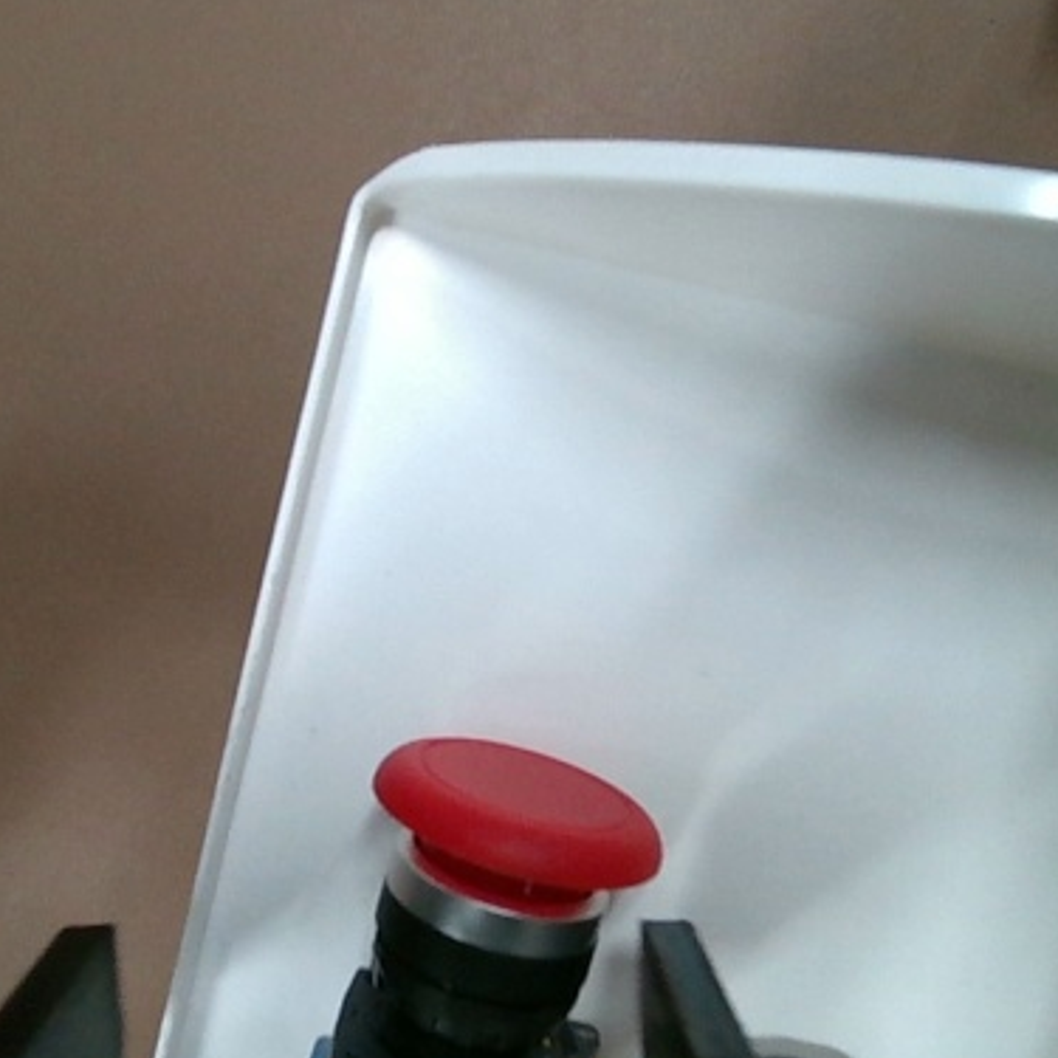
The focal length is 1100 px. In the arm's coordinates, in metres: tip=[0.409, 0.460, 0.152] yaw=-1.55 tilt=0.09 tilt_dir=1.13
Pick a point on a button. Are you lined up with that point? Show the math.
Button: at (512, 932)
Where the gripper would land: (377, 960)
Error right in the image: about 0.021 m
Error up in the image: about 0.014 m
Image right, in the arm's axes = (cos(yaw), sin(yaw)) = (cos(-1.55), sin(-1.55)) = (0.021, -1.000)
Image up, in the arm's axes = (-sin(yaw), cos(yaw)) = (1.000, 0.021)
Move = error right * image right + error up * image up = 0.021 * (0.021, -1.000) + 0.014 * (1.000, 0.021) = (0.014, -0.021) m
New position = tip + move = (0.409, 0.460) + (0.014, -0.021) = (0.423, 0.439) m
Distance to move = sqrt(0.014^2 + (-0.021)^2) = 0.025 m
Lined up (within 0.02 m)? 0.025 >= 0.02, so no
